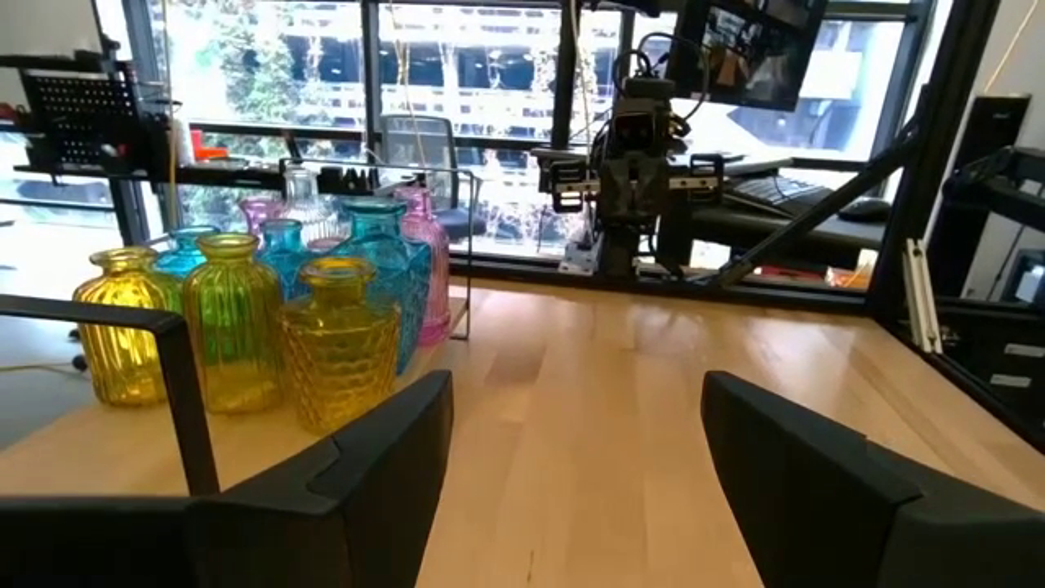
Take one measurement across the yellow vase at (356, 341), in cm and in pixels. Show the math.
Real size ≈ 6.5 cm
Edge pixels: (288, 350), (396, 336)
Size in pixels = √((396 - 288)² + (350 - 336)²) = 109 px
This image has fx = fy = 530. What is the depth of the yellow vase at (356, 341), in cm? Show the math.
Depth = focal length · real size / size in pixels = 530 · 6.5 / 109 = 31.6 cm
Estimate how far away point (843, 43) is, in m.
2.79
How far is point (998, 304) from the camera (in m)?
0.73
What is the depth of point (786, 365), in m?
0.56
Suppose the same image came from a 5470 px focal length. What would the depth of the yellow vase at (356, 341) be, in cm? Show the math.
Depth = focal length · real size / size in pixels = 5470 · 6.5 / 109 = 326.2 cm
